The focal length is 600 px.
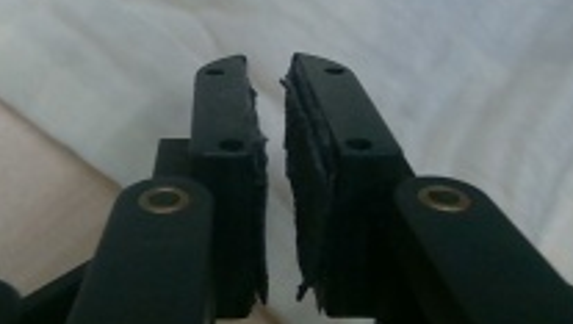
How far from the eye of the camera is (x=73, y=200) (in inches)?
4.60

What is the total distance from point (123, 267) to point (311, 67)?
0.179ft

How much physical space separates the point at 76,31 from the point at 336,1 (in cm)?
6.0

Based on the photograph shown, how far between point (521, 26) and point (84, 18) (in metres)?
0.103

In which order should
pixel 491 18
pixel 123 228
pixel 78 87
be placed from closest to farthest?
pixel 123 228 → pixel 78 87 → pixel 491 18

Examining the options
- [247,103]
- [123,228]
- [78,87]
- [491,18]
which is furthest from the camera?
[491,18]

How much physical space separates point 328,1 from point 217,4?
26 mm

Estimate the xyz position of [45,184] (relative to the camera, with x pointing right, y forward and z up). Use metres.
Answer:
(-0.048, 0.116, -0.004)

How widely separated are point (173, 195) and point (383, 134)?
0.031 meters

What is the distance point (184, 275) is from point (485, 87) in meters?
0.102

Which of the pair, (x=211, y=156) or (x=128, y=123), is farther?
(x=128, y=123)

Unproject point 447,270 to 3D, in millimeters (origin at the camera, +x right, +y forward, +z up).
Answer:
(16, 64, -11)

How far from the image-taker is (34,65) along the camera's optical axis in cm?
12.2

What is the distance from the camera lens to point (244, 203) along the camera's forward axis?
8.1 cm

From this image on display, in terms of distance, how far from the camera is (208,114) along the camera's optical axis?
0.293ft

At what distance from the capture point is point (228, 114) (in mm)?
89

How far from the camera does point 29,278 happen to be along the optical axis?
11.1 centimetres

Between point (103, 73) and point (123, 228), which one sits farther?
point (103, 73)

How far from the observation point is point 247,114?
0.090 m

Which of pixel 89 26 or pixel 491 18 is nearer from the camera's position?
pixel 89 26

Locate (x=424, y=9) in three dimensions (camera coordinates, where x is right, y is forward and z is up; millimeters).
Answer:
(32, 144, 36)

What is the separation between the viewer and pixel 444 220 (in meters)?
0.071

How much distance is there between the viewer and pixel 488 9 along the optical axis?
148mm
